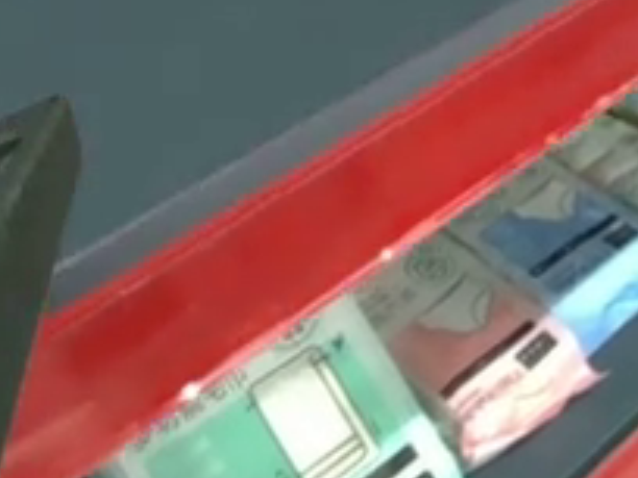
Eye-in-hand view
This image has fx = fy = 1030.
Q: what is distance of the point at (476,273) to the camera
[A] 10.6 cm
[B] 39.1 cm
[C] 75.1 cm
[D] 20.4 cm
A: C
Q: what is distance of the point at (142,248) to the camera
[A] 16.1 cm
[B] 27.1 cm
A: B
Q: what is distance of the point at (226,85) to the camera
[A] 68.0 cm
[B] 31.0 cm
[C] 148.8 cm
[D] 14.2 cm
A: B
Q: what is distance of the point at (314,248) to the camera
[A] 29.9 cm
[B] 45.6 cm
A: A
